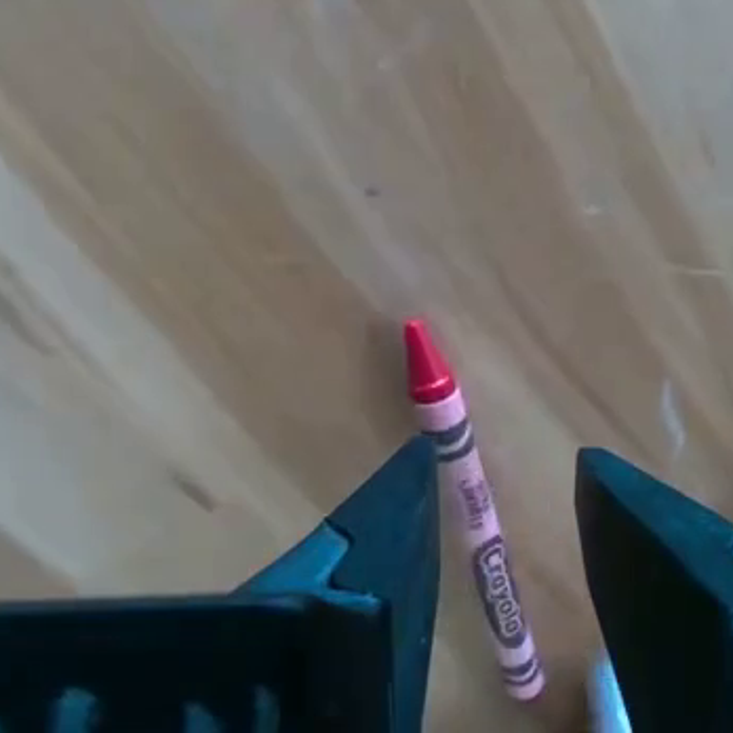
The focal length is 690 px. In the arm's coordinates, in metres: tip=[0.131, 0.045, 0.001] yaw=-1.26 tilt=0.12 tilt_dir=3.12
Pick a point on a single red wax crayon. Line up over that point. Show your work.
Single red wax crayon: pixel (466, 504)
Where the gripper would land: (523, 413)
Error right in the image: about -0.010 m
Error up in the image: about -0.017 m
Image right, in the arm's axes = (cos(yaw), sin(yaw)) = (cos(-1.26), sin(-1.26)) = (0.306, -0.952)
Image up, in the arm's axes = (-sin(yaw), cos(yaw)) = (0.952, 0.306)
Move = error right * image right + error up * image up = -0.010 * (0.306, -0.952) + (-0.017) * (0.952, 0.306) = (-0.019, 0.004) m
Goal = tip + move = (0.131, 0.045) + (-0.019, 0.004) = (0.112, 0.049) m
Distance to move = sqrt((-0.019)^2 + 0.004^2) = 0.019 m
Lined up before the move (within 0.02 m)? 0.019 < 0.02, so yes
